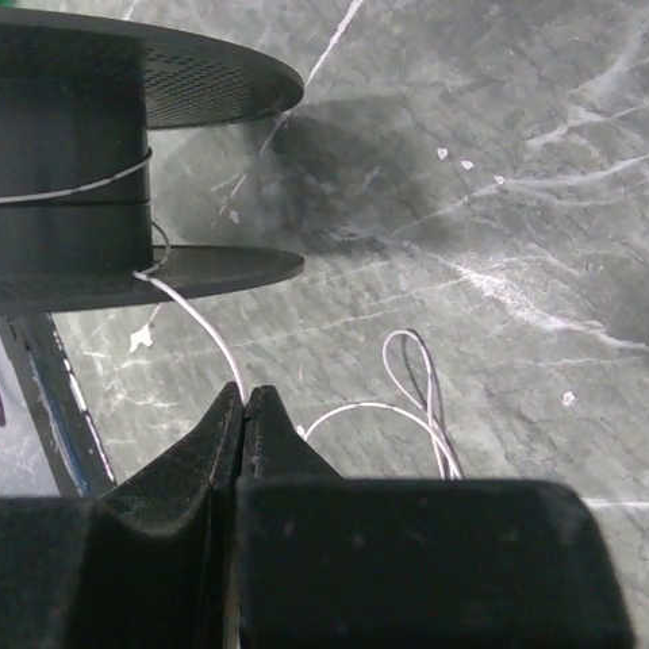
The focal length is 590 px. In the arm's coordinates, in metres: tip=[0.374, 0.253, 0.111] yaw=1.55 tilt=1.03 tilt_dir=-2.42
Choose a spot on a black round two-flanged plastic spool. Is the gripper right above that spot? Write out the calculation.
Black round two-flanged plastic spool: pixel (31, 91)
Going straight down, the gripper lands at: (463, 339)
Error right in the picture ≈ -0.083 m
Error up in the picture ≈ 0.082 m
Picture right, in the arm's axes = (cos(yaw), sin(yaw)) = (cos(1.55), sin(1.55)) = (0.021, 1.000)
Picture up, in the arm's axes = (-sin(yaw), cos(yaw)) = (-1.000, 0.021)
Move = error right × picture right + error up × picture up = -0.083 × (0.021, 1.000) + 0.082 × (-1.000, 0.021) = (-0.084, -0.081) m
Target = tip + move = (0.374, 0.253) + (-0.084, -0.081) = (0.290, 0.172) m
Length of the move = √((-0.084)² + (-0.081)²) = 0.117 m
Lined up (within 0.02 m)? 0.117 ≥ 0.02, so no
